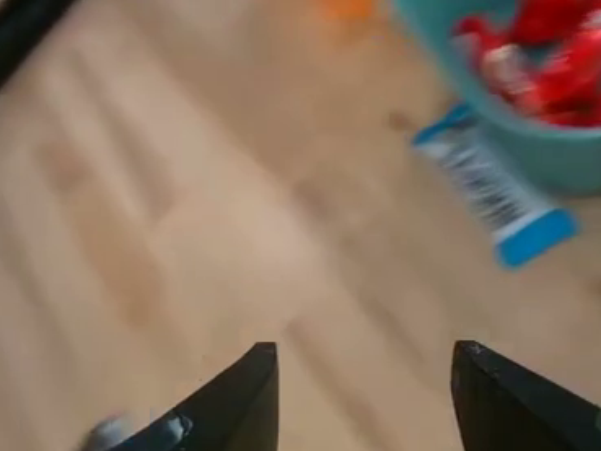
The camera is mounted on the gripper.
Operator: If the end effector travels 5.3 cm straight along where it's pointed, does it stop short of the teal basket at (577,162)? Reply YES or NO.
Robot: YES.
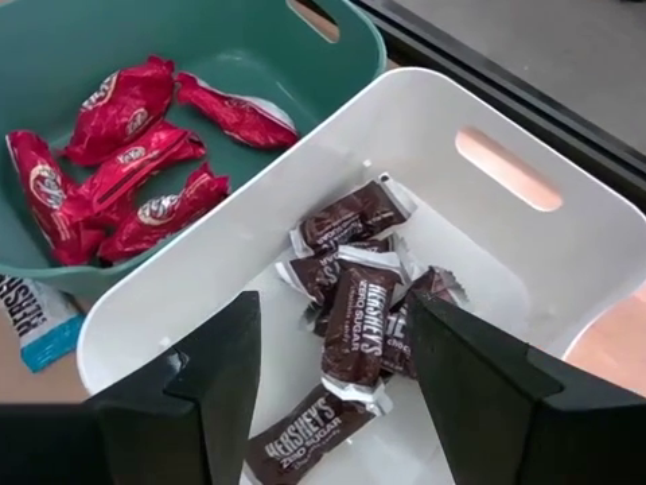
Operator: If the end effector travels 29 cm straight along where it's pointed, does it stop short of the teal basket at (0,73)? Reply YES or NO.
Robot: NO.
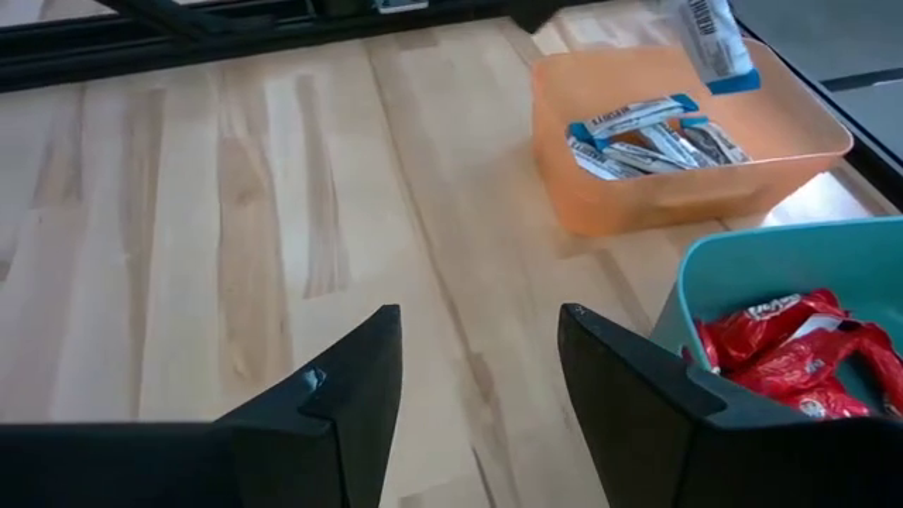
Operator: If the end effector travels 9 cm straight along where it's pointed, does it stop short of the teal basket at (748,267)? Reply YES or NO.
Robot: YES.
